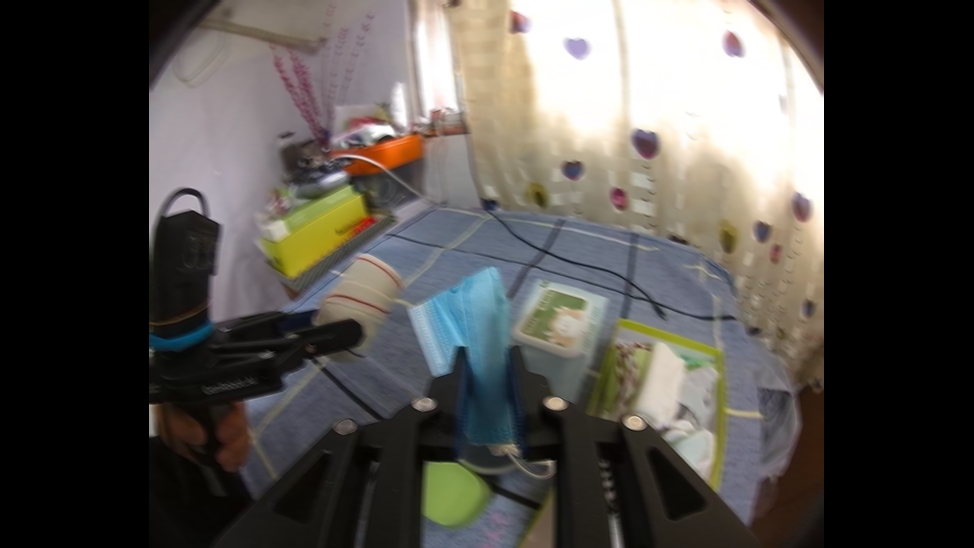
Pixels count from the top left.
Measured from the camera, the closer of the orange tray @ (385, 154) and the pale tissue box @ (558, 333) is the pale tissue box.
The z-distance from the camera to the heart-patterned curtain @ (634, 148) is 17 inches.
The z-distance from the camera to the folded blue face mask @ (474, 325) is 4 inches.
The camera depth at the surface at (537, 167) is 21 inches.
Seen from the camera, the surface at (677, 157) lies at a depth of 14 inches.
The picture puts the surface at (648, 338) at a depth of 10 inches.
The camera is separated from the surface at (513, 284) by 16 inches.
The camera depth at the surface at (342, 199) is 22 inches.
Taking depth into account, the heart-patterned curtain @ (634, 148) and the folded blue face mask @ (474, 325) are 21 inches apart.
